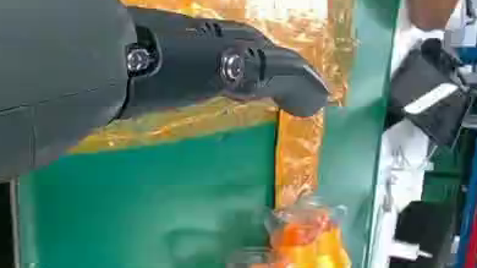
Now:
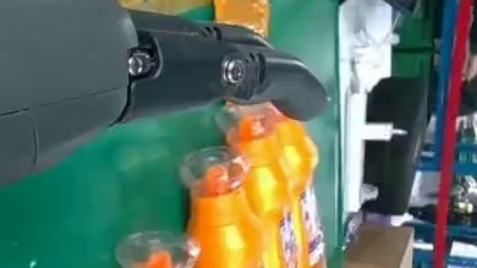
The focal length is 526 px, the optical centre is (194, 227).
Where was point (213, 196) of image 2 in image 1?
out of view
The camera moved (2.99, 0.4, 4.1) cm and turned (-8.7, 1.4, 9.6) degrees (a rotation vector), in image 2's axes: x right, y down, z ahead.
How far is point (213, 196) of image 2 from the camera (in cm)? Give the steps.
Same point in image 1: out of view, so can't triangulate
Depth ≈ 46.3 cm
